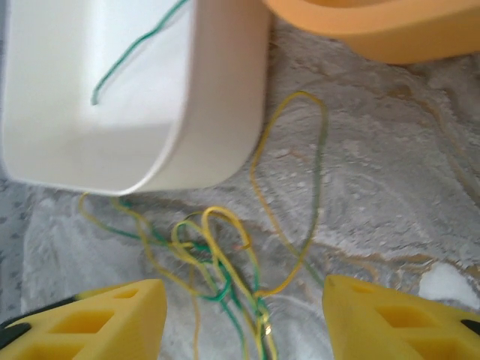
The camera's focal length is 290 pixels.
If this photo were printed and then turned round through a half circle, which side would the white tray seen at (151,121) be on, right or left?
right
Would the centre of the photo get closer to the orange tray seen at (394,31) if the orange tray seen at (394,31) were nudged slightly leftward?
yes
